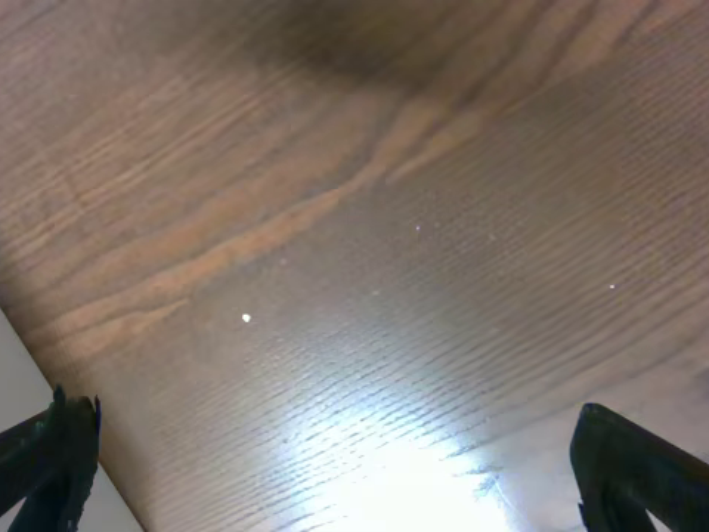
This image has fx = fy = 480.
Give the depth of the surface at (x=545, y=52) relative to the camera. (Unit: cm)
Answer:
26.8cm
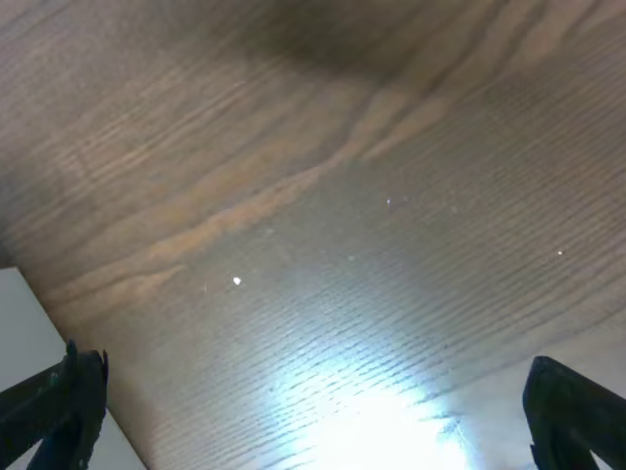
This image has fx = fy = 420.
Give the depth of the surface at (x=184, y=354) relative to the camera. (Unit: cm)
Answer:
29.9cm
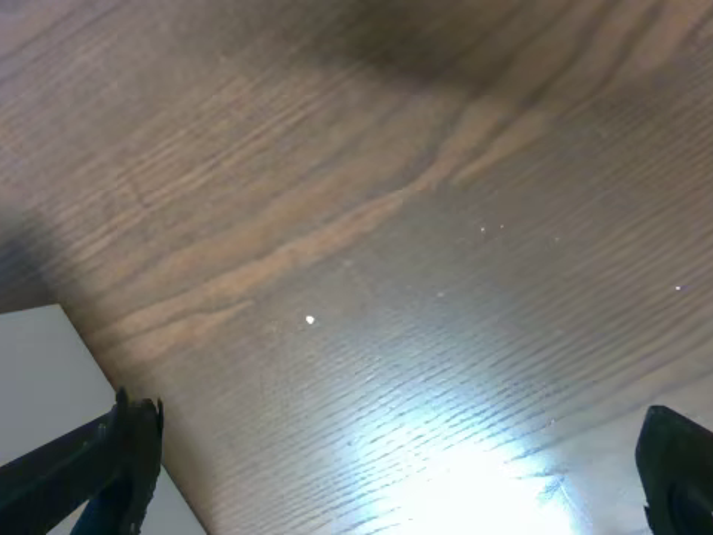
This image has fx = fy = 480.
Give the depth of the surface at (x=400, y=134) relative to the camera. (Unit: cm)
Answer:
27.6cm
